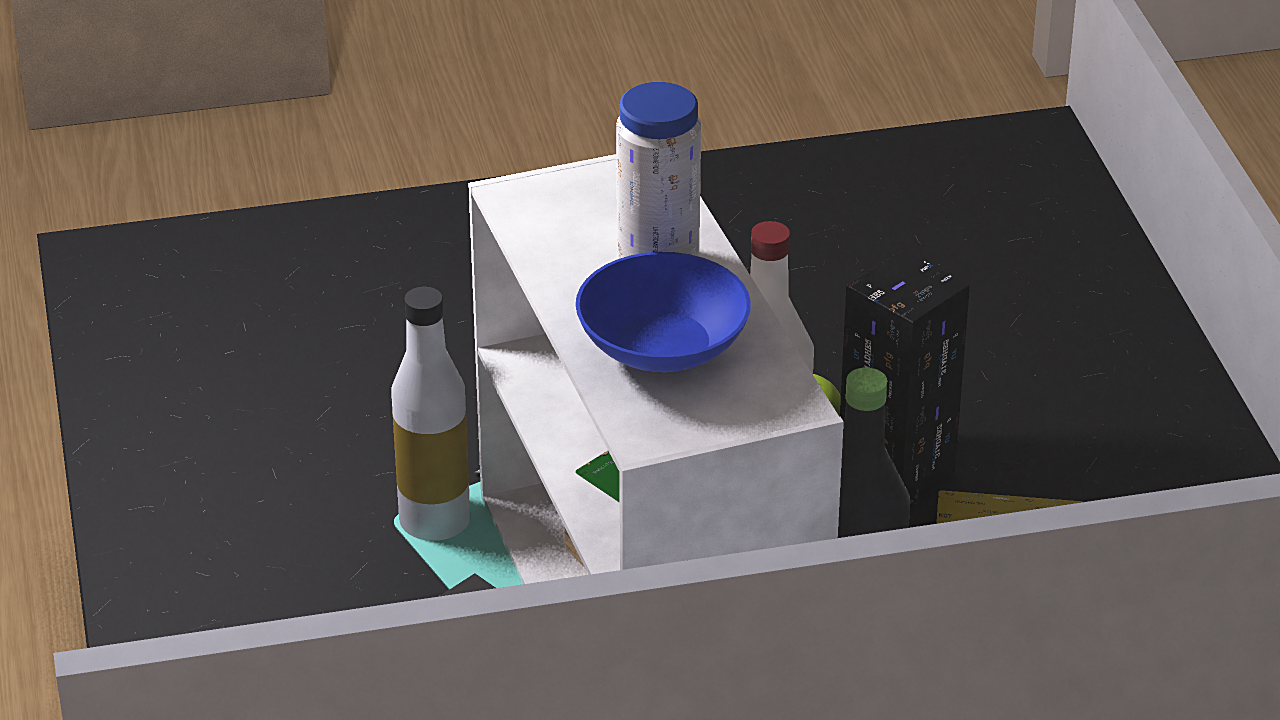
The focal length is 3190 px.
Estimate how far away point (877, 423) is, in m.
2.358
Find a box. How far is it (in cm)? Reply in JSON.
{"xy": [915, 358], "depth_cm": 259.9}
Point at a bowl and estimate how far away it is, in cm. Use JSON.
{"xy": [663, 310], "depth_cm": 236.9}
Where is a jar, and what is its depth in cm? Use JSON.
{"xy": [658, 170], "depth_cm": 232.6}
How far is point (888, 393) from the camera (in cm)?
263.5
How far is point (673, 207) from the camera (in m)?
2.349
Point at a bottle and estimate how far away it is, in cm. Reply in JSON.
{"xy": [430, 426], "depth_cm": 258.7}
